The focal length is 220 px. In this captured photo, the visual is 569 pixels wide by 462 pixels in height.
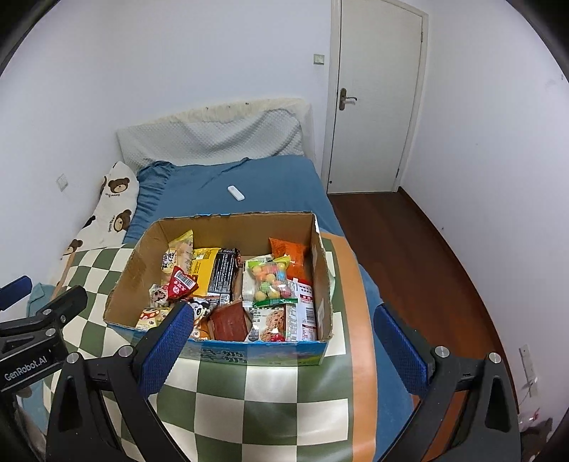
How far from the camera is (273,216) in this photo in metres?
0.408

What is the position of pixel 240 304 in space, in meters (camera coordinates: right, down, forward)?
(-0.070, 0.106, 0.357)

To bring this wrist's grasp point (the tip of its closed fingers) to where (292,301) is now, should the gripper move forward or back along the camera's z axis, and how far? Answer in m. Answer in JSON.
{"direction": "forward", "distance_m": 0.203}

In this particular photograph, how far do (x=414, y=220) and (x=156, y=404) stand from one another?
2192 mm

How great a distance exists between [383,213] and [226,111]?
1.587 m

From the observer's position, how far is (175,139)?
1387mm

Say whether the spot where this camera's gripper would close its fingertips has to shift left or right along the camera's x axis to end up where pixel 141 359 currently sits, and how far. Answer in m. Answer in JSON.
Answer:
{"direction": "left", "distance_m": 0.054}

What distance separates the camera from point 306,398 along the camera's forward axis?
0.262 metres

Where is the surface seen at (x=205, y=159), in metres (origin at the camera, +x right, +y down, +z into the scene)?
(-0.587, -0.626, 1.526)

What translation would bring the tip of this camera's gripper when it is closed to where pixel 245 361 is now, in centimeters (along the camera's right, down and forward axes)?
(-5.5, 14.1, 15.5)

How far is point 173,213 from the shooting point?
114.5 cm

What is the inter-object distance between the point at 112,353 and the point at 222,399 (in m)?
0.243

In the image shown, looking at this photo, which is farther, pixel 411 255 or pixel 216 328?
pixel 411 255

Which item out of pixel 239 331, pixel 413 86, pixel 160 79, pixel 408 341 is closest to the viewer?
pixel 408 341

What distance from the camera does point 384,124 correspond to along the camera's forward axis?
5.217 feet

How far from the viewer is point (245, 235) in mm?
436

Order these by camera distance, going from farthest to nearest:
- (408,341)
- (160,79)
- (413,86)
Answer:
1. (413,86)
2. (160,79)
3. (408,341)

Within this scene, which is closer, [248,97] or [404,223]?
[248,97]

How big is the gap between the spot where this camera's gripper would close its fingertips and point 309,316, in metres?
0.236

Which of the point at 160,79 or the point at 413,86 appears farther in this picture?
the point at 413,86

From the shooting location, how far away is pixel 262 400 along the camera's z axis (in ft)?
0.861

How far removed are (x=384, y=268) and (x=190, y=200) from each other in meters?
1.361

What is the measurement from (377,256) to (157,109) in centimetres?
199.2

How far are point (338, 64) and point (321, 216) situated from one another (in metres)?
1.215

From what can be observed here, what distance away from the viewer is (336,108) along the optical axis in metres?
1.474

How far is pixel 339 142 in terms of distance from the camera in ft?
5.571

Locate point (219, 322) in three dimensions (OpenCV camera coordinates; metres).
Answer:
(-0.102, 0.132, 0.331)
